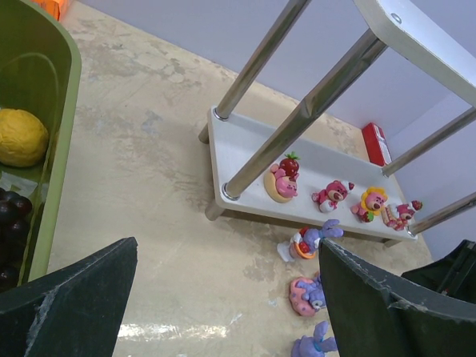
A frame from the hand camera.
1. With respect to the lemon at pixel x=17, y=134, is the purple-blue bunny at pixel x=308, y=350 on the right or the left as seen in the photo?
Right
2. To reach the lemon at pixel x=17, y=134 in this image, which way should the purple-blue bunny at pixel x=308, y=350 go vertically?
Up
